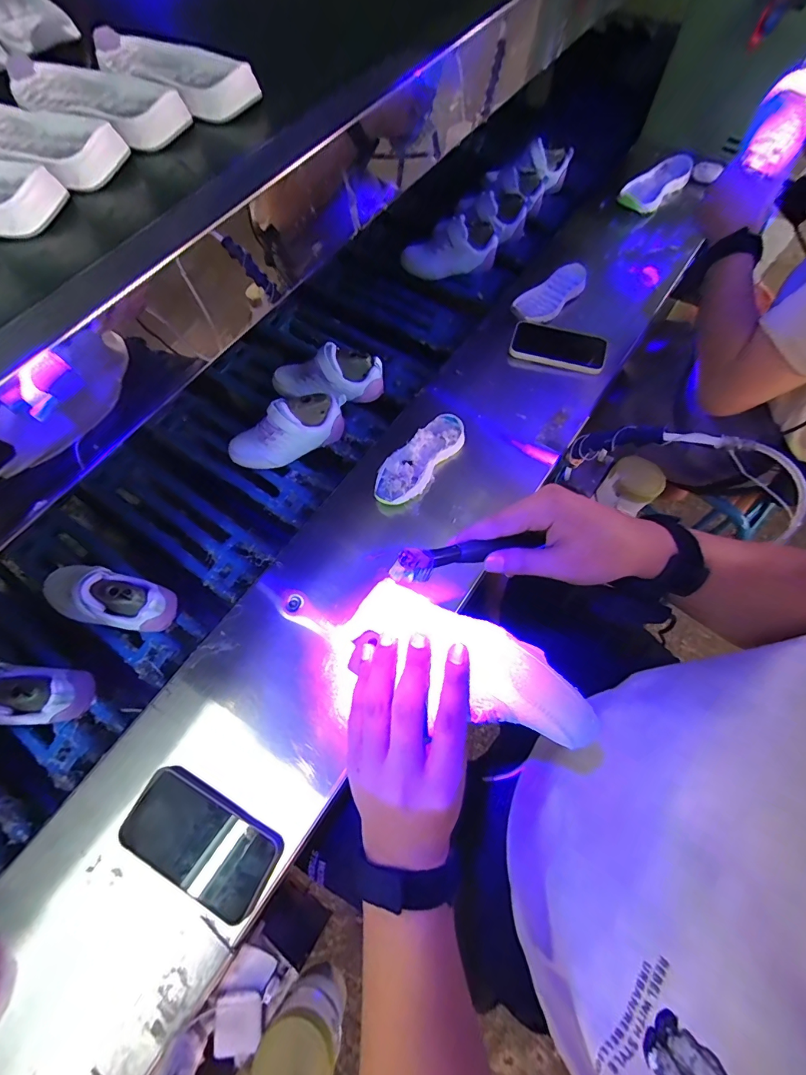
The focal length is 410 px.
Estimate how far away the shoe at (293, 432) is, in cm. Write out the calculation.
Opposite edges: (229, 457), (340, 404)
True size across the line of sight ≈ 19.0 cm
Size in the image = √((340 - 229)² + (457 - 404)²) = 123 px
Depth = focal length · true size / size in the image = 410 · 19.0 / 123 = 63.3 cm
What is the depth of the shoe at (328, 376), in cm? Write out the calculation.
Opposite edges: (274, 371), (383, 382)
True size across the line of sight ≈ 17.7 cm
Size in the image = √((383 - 274)² + (382 - 371)²) = 110 px
Depth = focal length · true size / size in the image = 410 · 17.7 / 110 = 66.0 cm
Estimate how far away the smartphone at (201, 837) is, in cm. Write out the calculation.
Opposite edges: (138, 798), (264, 887)
True size across the line of sight ≈ 16.0 cm
Size in the image = √((264 - 138)² + (887 - 798)²) = 154 px
Depth = focal length · true size / size in the image = 410 · 16.0 / 154 = 42.6 cm
